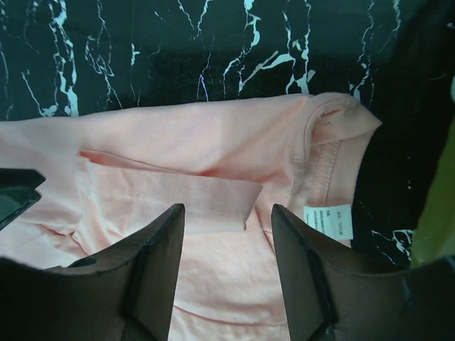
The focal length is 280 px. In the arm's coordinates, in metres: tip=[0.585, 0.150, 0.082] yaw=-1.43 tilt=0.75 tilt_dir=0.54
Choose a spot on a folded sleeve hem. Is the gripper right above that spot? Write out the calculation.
Folded sleeve hem: at (213, 195)
Where the gripper would land: (247, 192)
Gap right in the image ~ -0.025 m
Gap up in the image ~ -0.005 m
Image right, in the arm's axes = (cos(yaw), sin(yaw)) = (cos(-1.43), sin(-1.43)) = (0.140, -0.990)
Image up, in the arm's axes = (-sin(yaw), cos(yaw)) = (0.990, 0.140)
Move = gap right * image right + gap up * image up = -0.025 * (0.140, -0.990) + (-0.005) * (0.990, 0.140) = (-0.008, 0.024) m
Target = tip + move = (0.585, 0.150) + (-0.008, 0.024) = (0.577, 0.174) m
Distance to move = sqrt((-0.008)**2 + 0.024**2) = 0.025 m
Lined up (within 0.02 m)? 0.025 >= 0.02, so no
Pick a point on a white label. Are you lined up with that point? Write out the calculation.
White label: at (329, 222)
Where the gripper would land: (247, 192)
Gap right in the image ~ 0.052 m
Gap up in the image ~ -0.022 m
Image right, in the arm's axes = (cos(yaw), sin(yaw)) = (cos(-1.43), sin(-1.43)) = (0.140, -0.990)
Image up, in the arm's axes = (-sin(yaw), cos(yaw)) = (0.990, 0.140)
Move = gap right * image right + gap up * image up = 0.052 * (0.140, -0.990) + (-0.022) * (0.990, 0.140) = (-0.014, -0.055) m
Target = tip + move = (0.585, 0.150) + (-0.014, -0.055) = (0.571, 0.095) m
Distance to move = sqrt((-0.014)**2 + (-0.055)**2) = 0.057 m
Lined up (within 0.02 m)? 0.057 >= 0.02, so no
